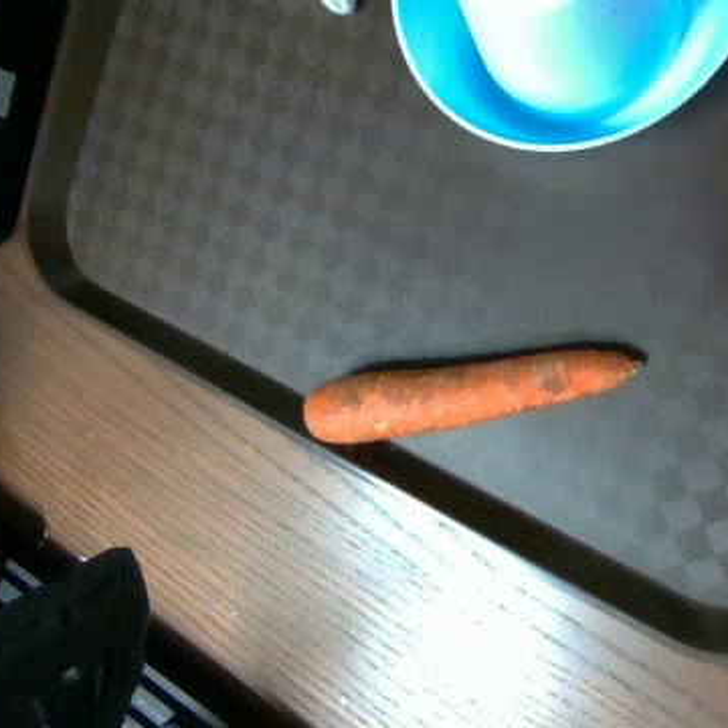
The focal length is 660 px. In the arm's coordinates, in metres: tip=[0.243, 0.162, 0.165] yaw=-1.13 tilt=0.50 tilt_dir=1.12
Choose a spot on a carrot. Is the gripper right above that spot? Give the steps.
Carrot: pixel (476, 391)
Going straight down, the gripper lands at: (591, 430)
Offset right in the image ≈ -0.041 m
Offset up in the image ≈ 0.016 m
Image right, in the arm's axes = (cos(yaw), sin(yaw)) = (cos(-1.13), sin(-1.13)) = (0.427, -0.904)
Image up, in the arm's axes = (-sin(yaw), cos(yaw)) = (0.904, 0.427)
Move = offset right × image right + offset up × image up = -0.041 × (0.427, -0.904) + 0.016 × (0.904, 0.427) = (-0.003, 0.044) m
New position = tip + move = (0.243, 0.162) + (-0.003, 0.044) = (0.240, 0.206) m
Distance to move = √((-0.003)² + 0.044²) = 0.044 m
Lined up (within 0.02 m)? 0.044 ≥ 0.02, so no
